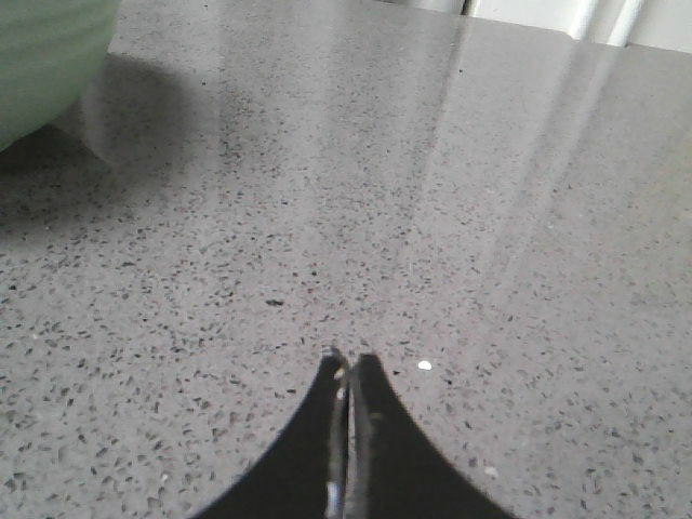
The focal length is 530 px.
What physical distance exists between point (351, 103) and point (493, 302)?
0.188 m

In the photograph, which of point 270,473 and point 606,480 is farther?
point 606,480

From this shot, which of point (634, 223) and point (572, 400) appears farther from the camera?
point (634, 223)

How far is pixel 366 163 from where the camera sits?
0.931 feet

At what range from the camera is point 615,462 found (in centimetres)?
15.9

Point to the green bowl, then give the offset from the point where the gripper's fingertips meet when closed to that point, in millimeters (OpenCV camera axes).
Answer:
[49,54], offset (-105, -99, 67)

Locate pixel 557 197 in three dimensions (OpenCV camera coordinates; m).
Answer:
(0.112, -0.028, 0.288)

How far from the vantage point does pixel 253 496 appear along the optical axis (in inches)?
2.61

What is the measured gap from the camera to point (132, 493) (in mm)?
129

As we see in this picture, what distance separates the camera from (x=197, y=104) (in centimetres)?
30.7

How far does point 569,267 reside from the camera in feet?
0.775

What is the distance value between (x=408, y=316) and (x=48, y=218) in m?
0.142

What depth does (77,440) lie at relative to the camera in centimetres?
13.7

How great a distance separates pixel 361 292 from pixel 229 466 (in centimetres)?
8.2

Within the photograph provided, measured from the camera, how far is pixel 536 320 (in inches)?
8.03

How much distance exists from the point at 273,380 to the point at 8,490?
70mm

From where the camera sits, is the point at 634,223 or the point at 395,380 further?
the point at 634,223

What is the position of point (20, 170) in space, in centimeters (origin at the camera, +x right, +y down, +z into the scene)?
(-14.0, -3.3, 22.7)
